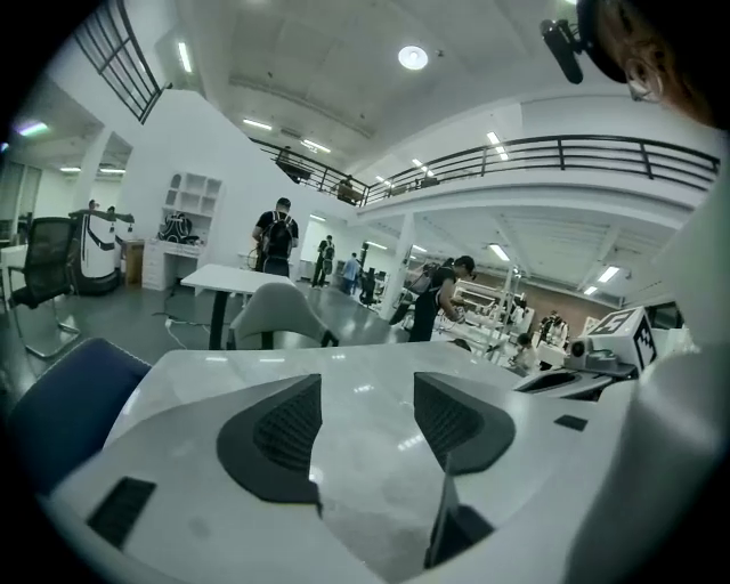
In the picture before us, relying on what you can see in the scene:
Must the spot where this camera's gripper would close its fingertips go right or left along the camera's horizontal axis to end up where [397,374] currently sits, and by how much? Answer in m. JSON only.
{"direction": "right", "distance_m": 0.077}

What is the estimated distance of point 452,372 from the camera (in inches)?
21.83

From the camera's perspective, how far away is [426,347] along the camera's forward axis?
2.456 ft

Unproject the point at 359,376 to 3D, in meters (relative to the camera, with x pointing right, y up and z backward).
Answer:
(-0.024, -0.227, -0.430)

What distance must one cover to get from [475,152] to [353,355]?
3781mm

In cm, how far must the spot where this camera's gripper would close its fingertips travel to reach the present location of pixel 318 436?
23.8

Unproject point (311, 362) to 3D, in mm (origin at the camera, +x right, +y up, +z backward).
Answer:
(-154, -192, -436)

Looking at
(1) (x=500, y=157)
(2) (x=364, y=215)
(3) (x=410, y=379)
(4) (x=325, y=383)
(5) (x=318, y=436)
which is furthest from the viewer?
(2) (x=364, y=215)

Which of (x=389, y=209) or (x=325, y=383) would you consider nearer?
(x=325, y=383)

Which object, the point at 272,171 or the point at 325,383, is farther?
the point at 272,171

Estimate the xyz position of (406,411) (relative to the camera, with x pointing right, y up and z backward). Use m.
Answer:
(0.084, -0.267, -0.335)

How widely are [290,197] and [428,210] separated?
263.2cm

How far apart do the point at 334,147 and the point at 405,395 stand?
865.4 centimetres

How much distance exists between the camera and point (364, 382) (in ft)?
1.34

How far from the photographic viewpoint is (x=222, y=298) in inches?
34.02

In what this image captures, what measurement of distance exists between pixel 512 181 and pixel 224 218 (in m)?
4.35

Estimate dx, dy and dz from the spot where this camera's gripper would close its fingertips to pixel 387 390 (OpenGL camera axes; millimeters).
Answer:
(38, -194, -286)

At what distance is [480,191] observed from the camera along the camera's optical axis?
210.4 centimetres

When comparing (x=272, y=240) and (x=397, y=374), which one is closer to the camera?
(x=397, y=374)

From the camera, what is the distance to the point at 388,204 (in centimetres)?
389.3

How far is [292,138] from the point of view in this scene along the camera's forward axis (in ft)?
17.32

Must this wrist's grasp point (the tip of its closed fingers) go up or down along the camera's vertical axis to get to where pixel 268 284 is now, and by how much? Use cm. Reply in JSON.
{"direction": "up", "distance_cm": 8.9}

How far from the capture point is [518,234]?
2.89 metres

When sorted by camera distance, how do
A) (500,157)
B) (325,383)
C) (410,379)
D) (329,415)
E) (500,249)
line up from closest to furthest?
(329,415), (325,383), (410,379), (500,157), (500,249)

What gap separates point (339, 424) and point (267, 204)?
138.29 inches

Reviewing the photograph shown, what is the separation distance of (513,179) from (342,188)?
471.0cm

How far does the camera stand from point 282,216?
1.80 metres
